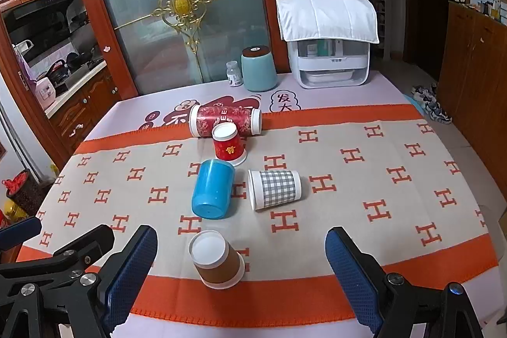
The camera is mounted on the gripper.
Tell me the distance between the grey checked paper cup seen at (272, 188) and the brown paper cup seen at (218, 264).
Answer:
17.2cm
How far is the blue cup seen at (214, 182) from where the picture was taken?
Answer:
46.2cm
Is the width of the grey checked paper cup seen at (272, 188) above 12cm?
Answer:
nope
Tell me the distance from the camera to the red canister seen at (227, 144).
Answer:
53.4cm
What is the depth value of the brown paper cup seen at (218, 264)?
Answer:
32.0cm
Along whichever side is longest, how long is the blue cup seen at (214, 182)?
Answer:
12.1cm
